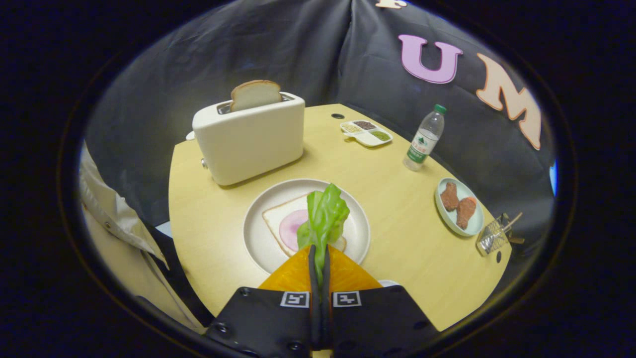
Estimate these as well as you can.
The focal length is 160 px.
Q: Tell me how far into the scene point (396, 167) sits, measured from the camera. [cm] Round it. Tell me briefly.
A: Somewhere near 43 centimetres.
Q: Can you see a white plate?
A: yes
Q: Which is farther away in this picture, point (376, 248) or point (338, 287)? Tell me briefly.
A: Probably point (376, 248).
Q: Find the depth of the white toaster. [cm] Round it. Answer in a sentence.
A: The camera is 25 centimetres from the white toaster.
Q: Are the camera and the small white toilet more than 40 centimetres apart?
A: I don't see the small white toilet anywhere in the frame.
